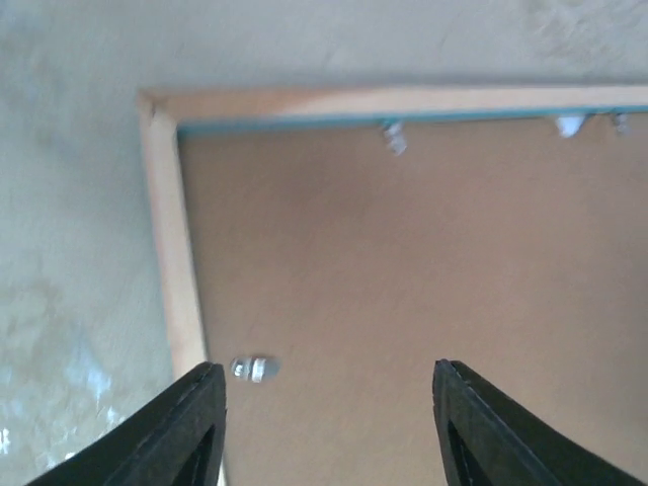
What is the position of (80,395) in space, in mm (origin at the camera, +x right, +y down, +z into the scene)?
(-109, 67, 174)

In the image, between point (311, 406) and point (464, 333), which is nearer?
point (311, 406)

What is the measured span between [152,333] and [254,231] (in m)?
0.07

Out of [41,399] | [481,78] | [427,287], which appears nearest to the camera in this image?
[41,399]

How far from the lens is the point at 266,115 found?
194 millimetres

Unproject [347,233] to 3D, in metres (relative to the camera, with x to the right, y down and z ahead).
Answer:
(0.012, -0.006, 0.206)

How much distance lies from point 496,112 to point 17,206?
0.831 feet

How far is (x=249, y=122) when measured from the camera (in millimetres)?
193

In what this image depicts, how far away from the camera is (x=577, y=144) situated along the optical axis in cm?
26.2

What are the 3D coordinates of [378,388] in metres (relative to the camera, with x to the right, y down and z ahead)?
(0.028, 0.075, 0.206)

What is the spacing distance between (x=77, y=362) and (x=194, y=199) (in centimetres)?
8.9

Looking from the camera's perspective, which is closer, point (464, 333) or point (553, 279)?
point (464, 333)

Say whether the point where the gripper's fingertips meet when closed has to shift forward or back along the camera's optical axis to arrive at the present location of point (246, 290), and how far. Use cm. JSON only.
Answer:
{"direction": "forward", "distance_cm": 9.5}

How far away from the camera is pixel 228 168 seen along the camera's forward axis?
18.9 centimetres

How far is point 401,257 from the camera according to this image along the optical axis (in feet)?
0.70

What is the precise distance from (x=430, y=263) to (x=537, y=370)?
0.10 m

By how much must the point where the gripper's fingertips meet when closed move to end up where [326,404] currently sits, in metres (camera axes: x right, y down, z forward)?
(-0.001, 0.046, 0.102)

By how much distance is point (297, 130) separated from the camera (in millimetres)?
202

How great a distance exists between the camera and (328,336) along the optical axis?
20.0cm

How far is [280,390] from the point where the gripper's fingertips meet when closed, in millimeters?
105

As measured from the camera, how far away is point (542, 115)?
25.2 cm

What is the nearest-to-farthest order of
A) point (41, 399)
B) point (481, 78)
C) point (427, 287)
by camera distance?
point (41, 399)
point (427, 287)
point (481, 78)

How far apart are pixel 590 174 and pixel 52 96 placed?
31.6 cm

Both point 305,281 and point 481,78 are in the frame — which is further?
point 481,78

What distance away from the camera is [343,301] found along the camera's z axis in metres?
0.20

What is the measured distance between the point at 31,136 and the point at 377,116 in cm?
16.4

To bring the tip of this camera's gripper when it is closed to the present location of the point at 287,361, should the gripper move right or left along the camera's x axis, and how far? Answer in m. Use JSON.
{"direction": "left", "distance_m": 0.020}
